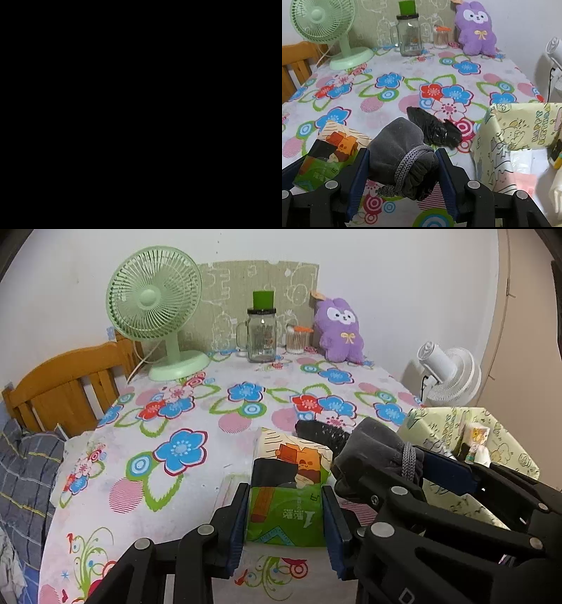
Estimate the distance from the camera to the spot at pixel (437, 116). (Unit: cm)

Roughly 31.4 centimeters.

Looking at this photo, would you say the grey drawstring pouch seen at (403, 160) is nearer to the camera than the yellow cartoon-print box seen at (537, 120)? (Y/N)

Y.

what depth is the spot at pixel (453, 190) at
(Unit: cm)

Roughly 7.7 centimeters.

